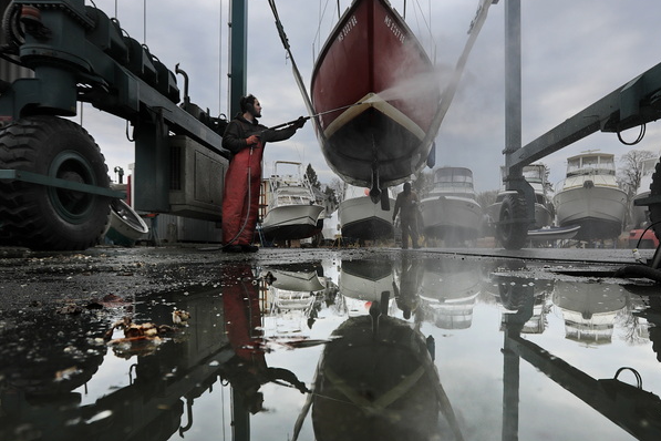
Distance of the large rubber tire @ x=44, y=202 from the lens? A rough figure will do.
4.2 metres
